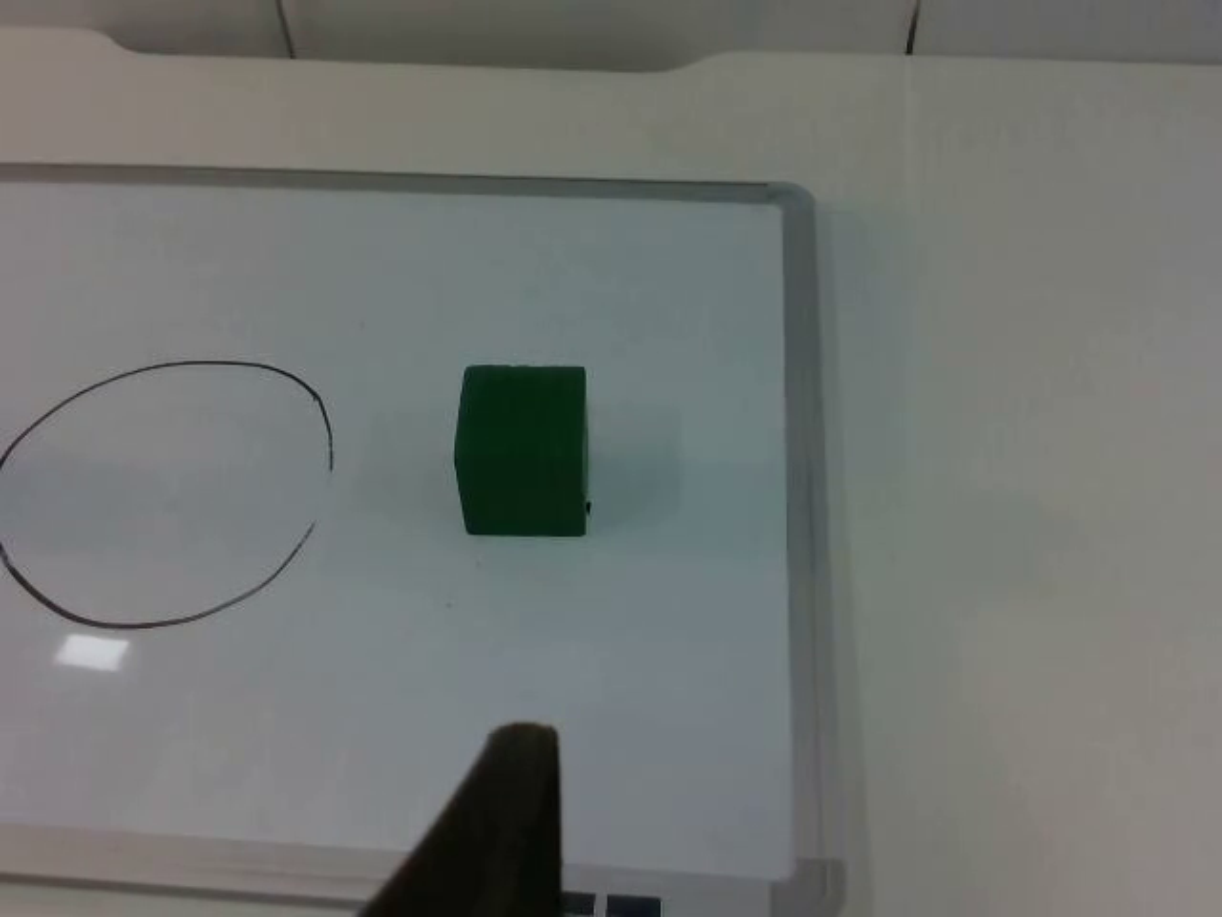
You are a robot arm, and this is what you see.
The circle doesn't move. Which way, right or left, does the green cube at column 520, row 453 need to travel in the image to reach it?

left

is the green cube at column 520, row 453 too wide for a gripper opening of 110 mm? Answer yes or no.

No.

